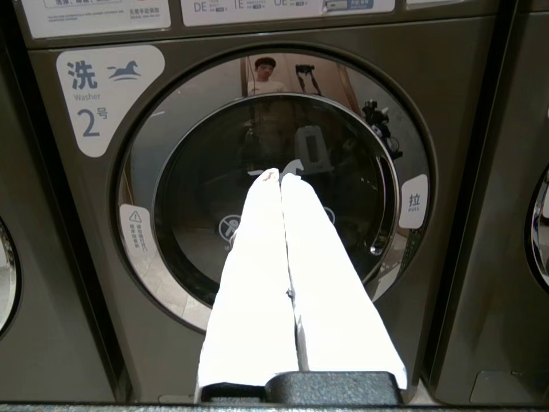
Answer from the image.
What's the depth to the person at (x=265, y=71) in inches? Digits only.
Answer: 21.0
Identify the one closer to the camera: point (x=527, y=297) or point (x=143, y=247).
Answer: point (x=143, y=247)
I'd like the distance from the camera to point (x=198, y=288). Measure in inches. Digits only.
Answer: 26.9
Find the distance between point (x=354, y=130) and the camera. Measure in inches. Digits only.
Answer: 23.5
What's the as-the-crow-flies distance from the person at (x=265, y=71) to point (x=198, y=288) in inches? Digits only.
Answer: 15.5
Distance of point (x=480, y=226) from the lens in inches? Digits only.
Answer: 28.3
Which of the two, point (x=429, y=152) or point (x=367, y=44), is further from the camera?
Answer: point (x=429, y=152)
